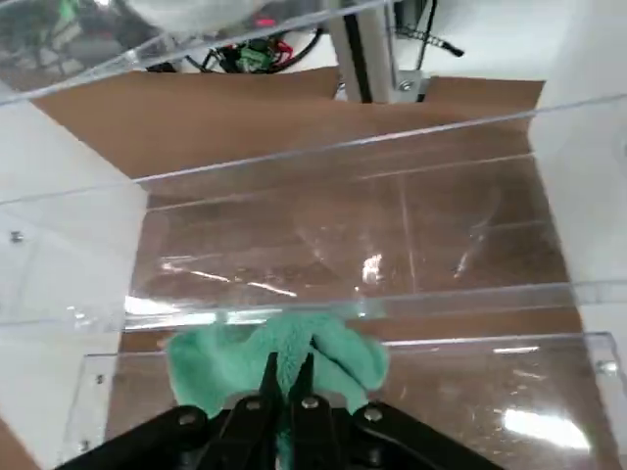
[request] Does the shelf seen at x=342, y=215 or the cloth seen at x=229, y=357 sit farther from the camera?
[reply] The shelf is deeper.
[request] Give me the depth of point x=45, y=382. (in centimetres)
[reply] Its depth is about 26.0 centimetres.
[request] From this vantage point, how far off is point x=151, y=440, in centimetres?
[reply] Point x=151, y=440 sits about 9.4 centimetres away.
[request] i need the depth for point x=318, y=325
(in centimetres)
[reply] That's 14.2 centimetres.
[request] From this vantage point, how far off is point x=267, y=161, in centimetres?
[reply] Close to 34.9 centimetres.
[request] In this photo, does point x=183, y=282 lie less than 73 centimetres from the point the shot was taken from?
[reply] Yes
